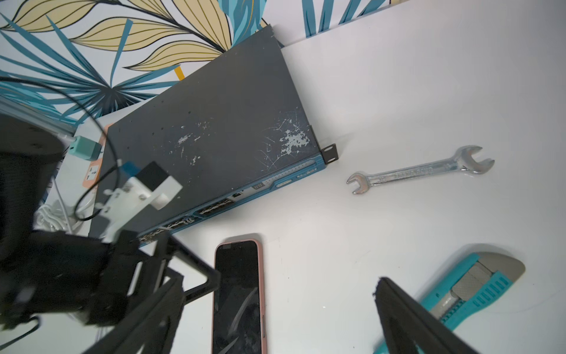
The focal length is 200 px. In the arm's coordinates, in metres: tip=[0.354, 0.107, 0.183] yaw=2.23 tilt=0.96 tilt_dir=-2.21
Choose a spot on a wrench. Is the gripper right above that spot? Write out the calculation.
Wrench: at (419, 172)
Spot straight below the gripper: (329, 281)
Offset right in the picture ≈ 0.121 m
Offset up in the picture ≈ 0.112 m
Picture right, in the arm's axes = (cos(yaw), sin(yaw)) = (cos(2.23), sin(2.23)) = (-0.612, 0.790)
Picture up, in the arm's axes = (-sin(yaw), cos(yaw)) = (-0.790, -0.612)
Move = offset right × picture right + offset up × picture up = 0.121 × (-0.612, 0.790) + 0.112 × (-0.790, -0.612) = (-0.163, 0.027) m
New position = tip + move = (0.354, 0.107) + (-0.163, 0.027) = (0.191, 0.134) m
Length of the move = √((-0.163)² + 0.027²) = 0.165 m
Lined up (within 0.02 m)? 0.165 ≥ 0.02, so no
